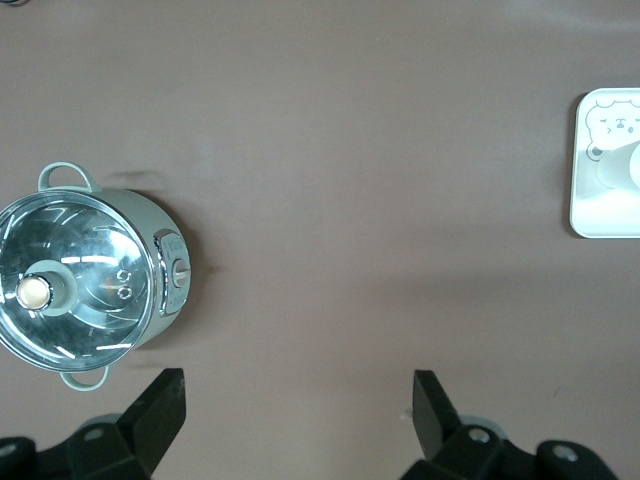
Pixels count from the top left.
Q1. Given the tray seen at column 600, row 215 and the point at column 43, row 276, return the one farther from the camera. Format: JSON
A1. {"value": "tray seen at column 600, row 215"}

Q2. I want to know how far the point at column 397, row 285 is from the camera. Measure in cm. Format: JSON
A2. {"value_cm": 61.9}

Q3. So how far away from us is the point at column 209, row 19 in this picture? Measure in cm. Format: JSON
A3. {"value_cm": 58.4}

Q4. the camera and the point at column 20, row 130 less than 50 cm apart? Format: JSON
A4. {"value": false}

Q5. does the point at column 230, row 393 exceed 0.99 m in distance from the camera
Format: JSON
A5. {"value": false}

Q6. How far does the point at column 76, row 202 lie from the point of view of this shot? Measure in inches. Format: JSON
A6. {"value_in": 19.2}

